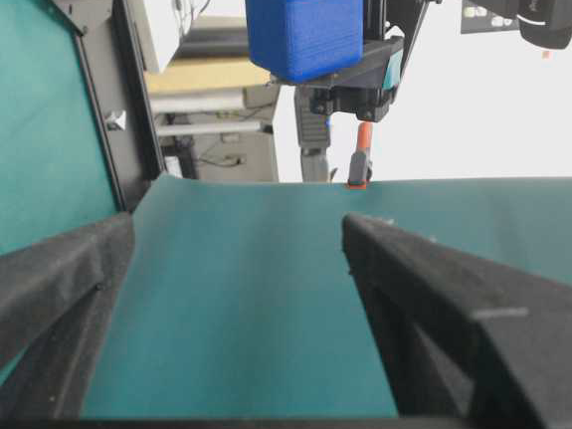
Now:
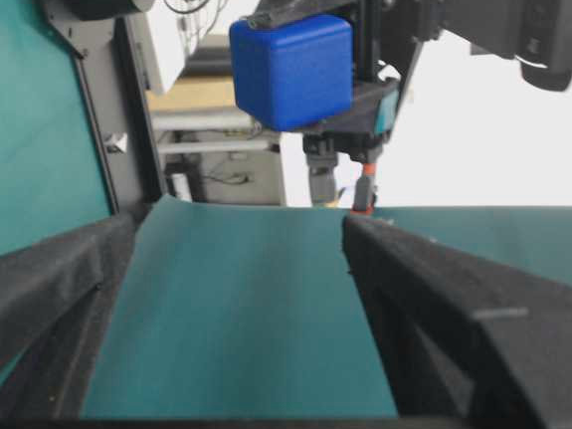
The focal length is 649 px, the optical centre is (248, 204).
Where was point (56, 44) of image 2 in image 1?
[56, 21]
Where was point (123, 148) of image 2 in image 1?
[122, 125]
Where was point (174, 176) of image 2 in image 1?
[167, 159]
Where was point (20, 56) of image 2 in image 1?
[21, 32]
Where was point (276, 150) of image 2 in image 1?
[268, 131]
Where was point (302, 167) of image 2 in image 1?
[295, 147]
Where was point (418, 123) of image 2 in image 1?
[408, 104]
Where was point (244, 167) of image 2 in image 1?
[236, 149]
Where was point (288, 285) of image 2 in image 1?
[289, 257]
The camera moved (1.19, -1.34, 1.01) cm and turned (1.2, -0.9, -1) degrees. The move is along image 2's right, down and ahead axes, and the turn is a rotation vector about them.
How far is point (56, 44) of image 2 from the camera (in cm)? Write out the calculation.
In image 1: (56, 21)
Lens distortion: small
Corrected for the turn = (56, 21) rotated by (-1.2, 0.9, 1) degrees = (71, 33)
Parallax in x = 71 − 56 = 15 px
Pixels from centre = 71 − 248 = -177 px
Depth = (focal length × move right − pixels from centre × move ahead) / parallax = (649 × 1.19 − (-177) × 1.01) / 15 = (772.31 − (-178.77)) / 15 = 951.08 / 15 = 63.4 cm
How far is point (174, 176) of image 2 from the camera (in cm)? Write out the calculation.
In image 1: (167, 159)
Lens distortion: small
Corrected for the turn = (167, 159) rotated by (-1.2, 0.9, 1) degrees = (178, 171)
Parallax in y = 171 − 176 = -5 px, too small to triangulate
Depth by eye ≈ 210.1 cm
